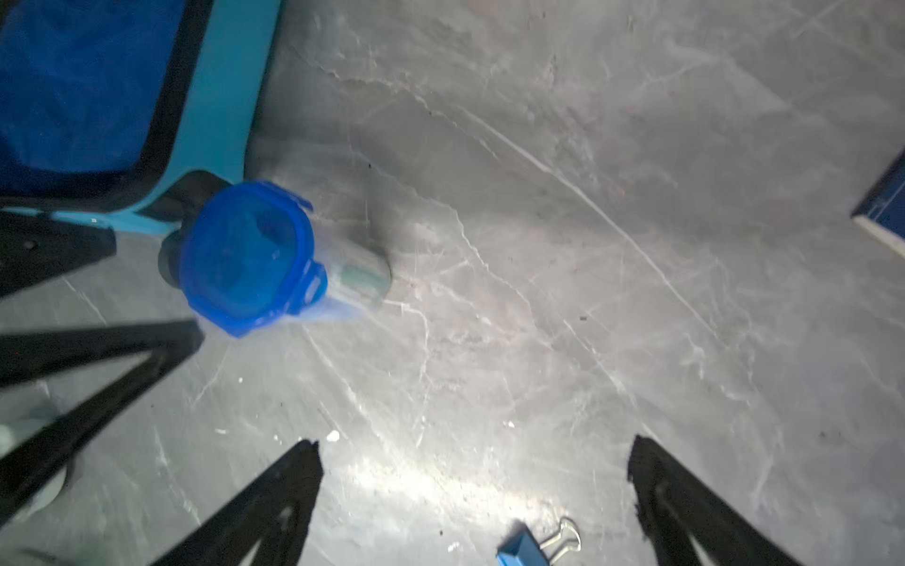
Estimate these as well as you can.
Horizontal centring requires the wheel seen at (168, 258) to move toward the right.
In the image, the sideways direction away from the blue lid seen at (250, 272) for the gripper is right.
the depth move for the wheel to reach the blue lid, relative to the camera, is closer
